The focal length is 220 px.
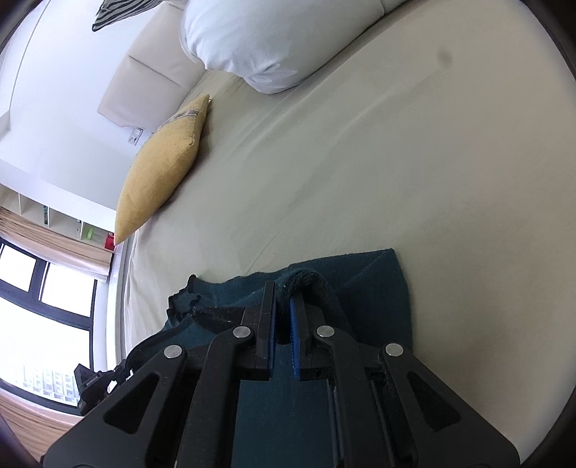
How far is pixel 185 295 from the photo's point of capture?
32.4 centimetres

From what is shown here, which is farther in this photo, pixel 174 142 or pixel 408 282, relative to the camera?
pixel 174 142

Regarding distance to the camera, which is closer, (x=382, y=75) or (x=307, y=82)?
(x=382, y=75)

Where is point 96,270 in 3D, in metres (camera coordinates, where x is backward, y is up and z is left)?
(-1.939, -0.460, 2.186)

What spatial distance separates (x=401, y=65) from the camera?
0.188m

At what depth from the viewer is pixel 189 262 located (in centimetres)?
37.8

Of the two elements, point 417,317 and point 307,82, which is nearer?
point 417,317

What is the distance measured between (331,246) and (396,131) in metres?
0.128

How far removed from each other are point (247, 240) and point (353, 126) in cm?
19.2

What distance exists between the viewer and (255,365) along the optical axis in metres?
0.065

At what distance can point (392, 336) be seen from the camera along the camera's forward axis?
0.130 meters

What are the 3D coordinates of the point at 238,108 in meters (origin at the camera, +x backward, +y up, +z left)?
(-0.487, 0.304, 0.107)

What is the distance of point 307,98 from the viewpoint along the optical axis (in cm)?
29.5

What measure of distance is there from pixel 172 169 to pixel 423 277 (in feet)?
1.883

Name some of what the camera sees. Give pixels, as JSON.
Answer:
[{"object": "window", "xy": [39, 284]}]

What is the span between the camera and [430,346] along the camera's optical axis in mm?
113

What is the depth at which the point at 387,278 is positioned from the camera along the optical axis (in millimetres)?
146

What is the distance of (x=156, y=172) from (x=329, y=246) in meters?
0.527
